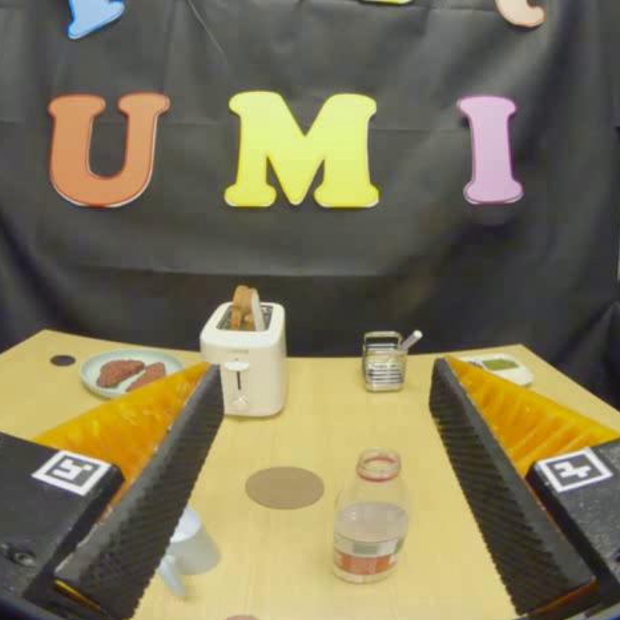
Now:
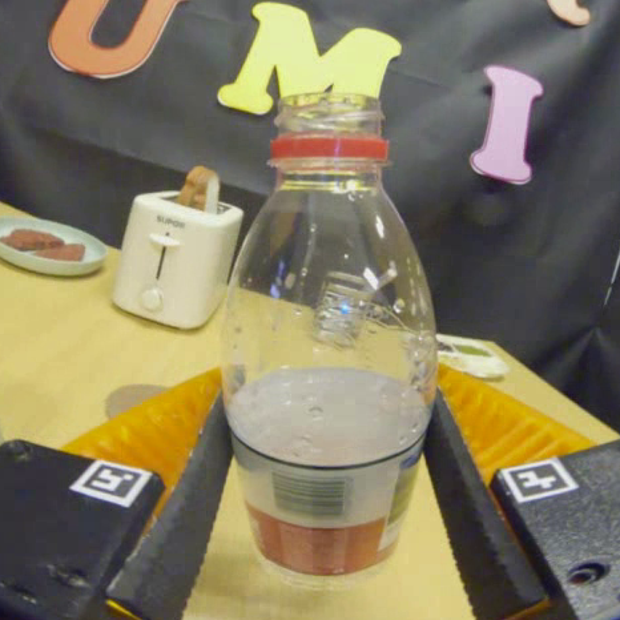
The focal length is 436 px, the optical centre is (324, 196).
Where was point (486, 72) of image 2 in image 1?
[459, 106]
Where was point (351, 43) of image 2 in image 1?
[330, 113]
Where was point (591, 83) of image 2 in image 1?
[560, 79]
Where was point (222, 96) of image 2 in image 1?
[229, 198]
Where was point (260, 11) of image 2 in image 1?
[236, 104]
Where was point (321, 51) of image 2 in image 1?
[304, 129]
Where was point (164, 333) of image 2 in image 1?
[258, 422]
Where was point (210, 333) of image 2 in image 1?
[289, 411]
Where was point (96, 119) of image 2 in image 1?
[124, 244]
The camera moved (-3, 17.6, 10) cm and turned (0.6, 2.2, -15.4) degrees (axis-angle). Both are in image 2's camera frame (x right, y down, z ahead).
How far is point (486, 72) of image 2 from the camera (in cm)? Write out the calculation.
Match in image 1: (459, 106)
Lens distortion: too large to triangulate
Estimated depth ≈ 91.3 cm
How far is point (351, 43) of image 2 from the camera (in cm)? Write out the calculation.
Match in image 1: (330, 113)
Lens distortion: too large to triangulate
Estimated depth ≈ 87.9 cm
